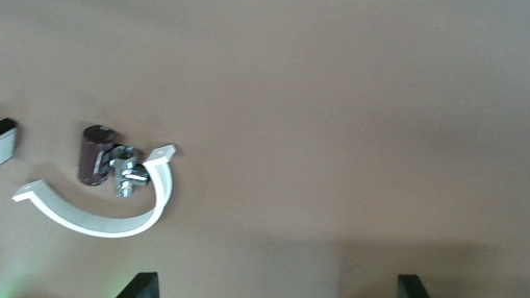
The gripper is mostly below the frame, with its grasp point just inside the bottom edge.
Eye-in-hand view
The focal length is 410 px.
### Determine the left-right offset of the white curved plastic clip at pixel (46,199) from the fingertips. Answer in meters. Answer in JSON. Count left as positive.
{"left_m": 0.282}

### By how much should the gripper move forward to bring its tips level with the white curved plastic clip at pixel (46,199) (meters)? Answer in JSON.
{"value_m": 0.288}

